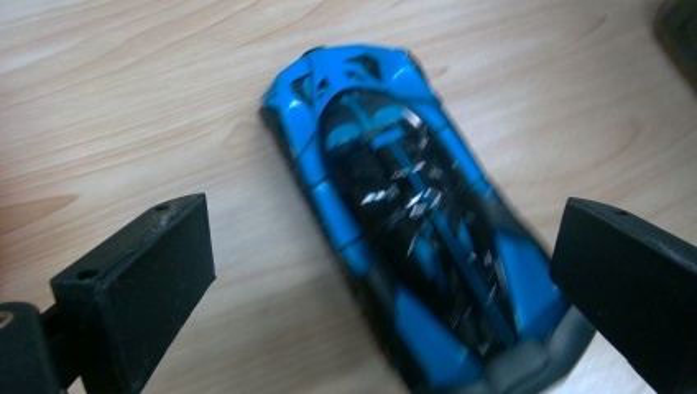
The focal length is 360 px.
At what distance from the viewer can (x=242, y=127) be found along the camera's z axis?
0.161 meters

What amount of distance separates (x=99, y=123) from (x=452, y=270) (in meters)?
0.162

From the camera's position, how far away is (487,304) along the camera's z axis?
11.4cm

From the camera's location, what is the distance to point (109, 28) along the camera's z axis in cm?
17.7

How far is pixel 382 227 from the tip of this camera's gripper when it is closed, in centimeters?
0.9

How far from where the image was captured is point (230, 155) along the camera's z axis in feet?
0.512

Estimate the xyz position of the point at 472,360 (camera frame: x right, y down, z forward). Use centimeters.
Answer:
(3.9, 5.1, 11.1)

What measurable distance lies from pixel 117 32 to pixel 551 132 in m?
0.216

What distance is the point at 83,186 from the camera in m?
0.149

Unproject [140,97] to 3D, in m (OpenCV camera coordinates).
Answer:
(-0.096, -0.046, 0.164)

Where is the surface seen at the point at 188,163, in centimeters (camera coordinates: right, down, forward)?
(-6.9, -1.5, 15.4)

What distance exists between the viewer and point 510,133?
0.165m

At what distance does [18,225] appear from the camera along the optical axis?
0.143 m

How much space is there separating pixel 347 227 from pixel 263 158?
2.16 inches

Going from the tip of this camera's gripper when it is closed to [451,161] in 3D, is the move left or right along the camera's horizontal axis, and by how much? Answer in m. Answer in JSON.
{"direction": "right", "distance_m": 0.028}

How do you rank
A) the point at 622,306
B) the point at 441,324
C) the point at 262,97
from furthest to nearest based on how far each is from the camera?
the point at 262,97, the point at 441,324, the point at 622,306

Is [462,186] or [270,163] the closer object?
[462,186]

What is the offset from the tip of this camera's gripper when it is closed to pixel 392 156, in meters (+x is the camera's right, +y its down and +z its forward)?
(0.006, -0.022, 0.014)

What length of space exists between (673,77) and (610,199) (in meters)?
0.082

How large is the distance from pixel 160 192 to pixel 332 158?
0.249 ft

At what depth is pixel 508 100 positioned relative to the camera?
0.171 m

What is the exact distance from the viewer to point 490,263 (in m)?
0.118

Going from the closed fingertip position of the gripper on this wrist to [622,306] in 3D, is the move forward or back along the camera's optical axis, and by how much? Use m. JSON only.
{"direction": "back", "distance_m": 0.042}

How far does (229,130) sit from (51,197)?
7.7 cm

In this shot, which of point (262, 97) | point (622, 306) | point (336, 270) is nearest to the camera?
point (622, 306)

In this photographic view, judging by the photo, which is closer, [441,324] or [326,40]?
[441,324]
